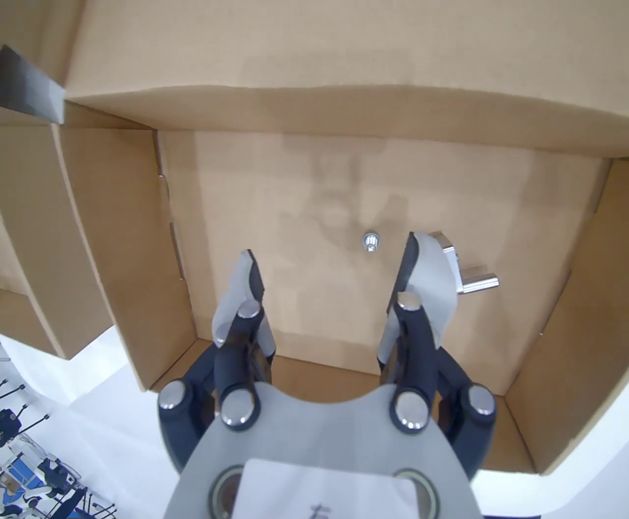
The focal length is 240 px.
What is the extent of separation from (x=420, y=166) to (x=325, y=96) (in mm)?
84

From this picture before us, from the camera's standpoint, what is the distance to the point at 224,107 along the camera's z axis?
4.58 inches

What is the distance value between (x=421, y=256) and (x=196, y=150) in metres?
0.17

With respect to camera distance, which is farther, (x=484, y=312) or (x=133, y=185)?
(x=484, y=312)

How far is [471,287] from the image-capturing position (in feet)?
0.52

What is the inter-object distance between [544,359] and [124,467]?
472mm

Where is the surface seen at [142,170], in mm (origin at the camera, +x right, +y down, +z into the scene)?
(-130, -53, 159)

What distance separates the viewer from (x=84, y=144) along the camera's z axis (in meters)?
0.12

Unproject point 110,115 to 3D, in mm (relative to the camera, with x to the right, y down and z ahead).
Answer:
(-131, -78, 131)

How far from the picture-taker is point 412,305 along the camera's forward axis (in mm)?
85

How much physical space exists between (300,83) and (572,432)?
24.4cm

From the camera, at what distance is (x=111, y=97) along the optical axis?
0.354 feet

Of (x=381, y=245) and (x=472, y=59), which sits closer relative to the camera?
(x=472, y=59)

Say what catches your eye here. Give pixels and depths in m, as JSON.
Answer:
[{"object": "metal bracket", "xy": [471, 278], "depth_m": 0.162}, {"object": "small bolt", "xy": [370, 242], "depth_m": 0.171}]

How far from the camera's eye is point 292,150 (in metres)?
0.16

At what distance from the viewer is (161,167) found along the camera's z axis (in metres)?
0.18

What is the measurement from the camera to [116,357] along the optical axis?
0.30 meters

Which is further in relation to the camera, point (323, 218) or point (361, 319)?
point (361, 319)
